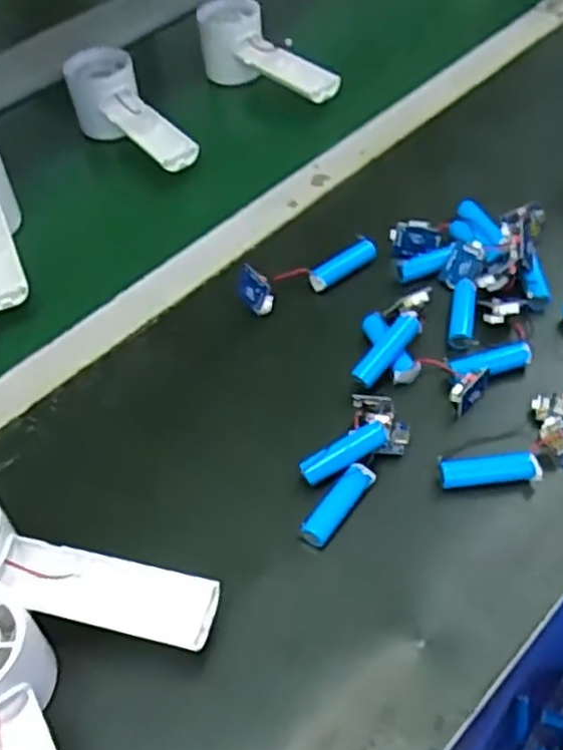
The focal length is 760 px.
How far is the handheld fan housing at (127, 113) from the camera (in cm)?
63.4
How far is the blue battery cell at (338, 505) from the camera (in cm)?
40.6
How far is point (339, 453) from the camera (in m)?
0.412
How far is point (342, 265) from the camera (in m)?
0.517
